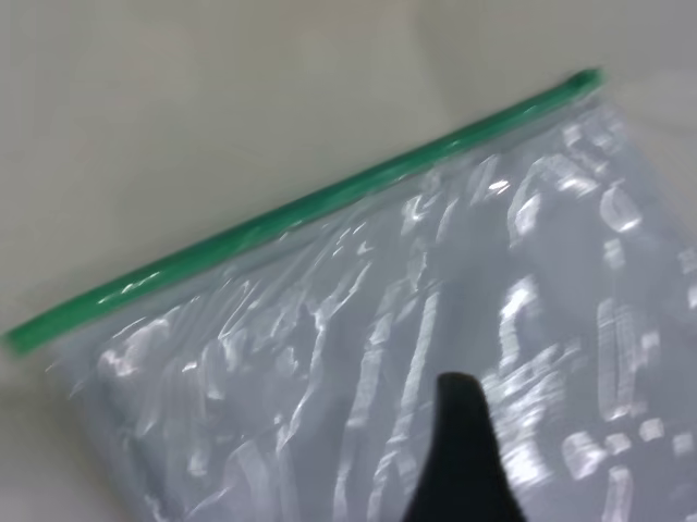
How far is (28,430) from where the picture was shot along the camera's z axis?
243 mm

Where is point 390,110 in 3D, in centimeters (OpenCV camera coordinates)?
(1.7, -7.8, 32.7)

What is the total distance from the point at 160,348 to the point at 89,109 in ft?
0.325

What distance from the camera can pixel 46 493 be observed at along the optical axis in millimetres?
241

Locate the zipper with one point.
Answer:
(306, 213)

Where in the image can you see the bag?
(359, 359)

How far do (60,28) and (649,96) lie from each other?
318 millimetres

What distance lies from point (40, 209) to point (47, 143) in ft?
0.089

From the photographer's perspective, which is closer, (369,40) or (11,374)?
(11,374)

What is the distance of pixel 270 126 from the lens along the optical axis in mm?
297

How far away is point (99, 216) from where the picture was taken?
0.848ft

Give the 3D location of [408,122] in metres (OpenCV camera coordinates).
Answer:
(0.026, -0.072, 0.329)

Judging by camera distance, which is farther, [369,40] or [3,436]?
[369,40]

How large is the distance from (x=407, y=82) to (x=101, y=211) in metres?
0.162

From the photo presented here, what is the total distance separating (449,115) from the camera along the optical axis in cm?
33.7

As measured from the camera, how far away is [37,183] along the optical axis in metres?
0.253

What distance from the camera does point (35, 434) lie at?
0.244m

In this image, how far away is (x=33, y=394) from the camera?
0.806 feet
